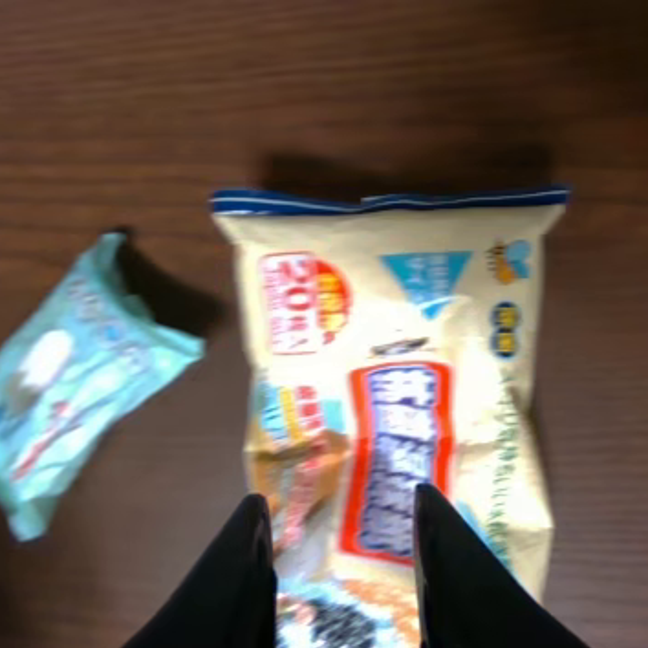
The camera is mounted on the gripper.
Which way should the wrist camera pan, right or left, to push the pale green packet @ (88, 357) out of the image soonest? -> right
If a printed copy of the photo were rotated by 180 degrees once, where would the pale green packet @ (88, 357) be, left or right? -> right
